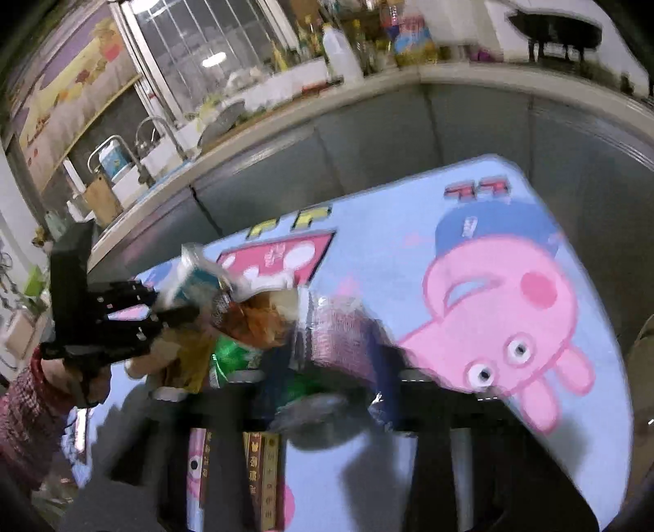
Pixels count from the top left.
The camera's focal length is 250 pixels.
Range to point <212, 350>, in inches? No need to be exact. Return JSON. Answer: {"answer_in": 9}
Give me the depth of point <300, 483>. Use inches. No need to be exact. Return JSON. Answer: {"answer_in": 5}
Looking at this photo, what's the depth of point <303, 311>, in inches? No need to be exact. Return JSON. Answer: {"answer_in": 5}
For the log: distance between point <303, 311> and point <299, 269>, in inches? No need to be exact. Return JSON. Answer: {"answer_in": 5}
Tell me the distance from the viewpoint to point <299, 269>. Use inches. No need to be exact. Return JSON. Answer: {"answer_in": 11}
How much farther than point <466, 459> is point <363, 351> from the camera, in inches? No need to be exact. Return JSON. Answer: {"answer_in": 3}
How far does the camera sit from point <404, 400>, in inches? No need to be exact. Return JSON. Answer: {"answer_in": 3}
